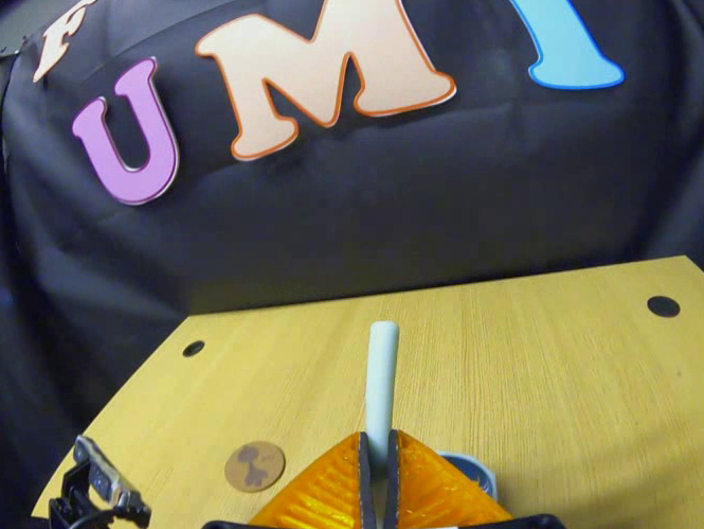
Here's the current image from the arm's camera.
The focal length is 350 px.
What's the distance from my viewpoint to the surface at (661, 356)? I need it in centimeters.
27cm.
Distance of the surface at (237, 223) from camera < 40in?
Yes.
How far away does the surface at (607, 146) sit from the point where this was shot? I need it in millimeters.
403mm.
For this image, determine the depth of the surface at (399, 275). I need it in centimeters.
60cm.
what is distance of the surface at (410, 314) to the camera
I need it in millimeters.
539mm.
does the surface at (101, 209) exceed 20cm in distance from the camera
Yes.
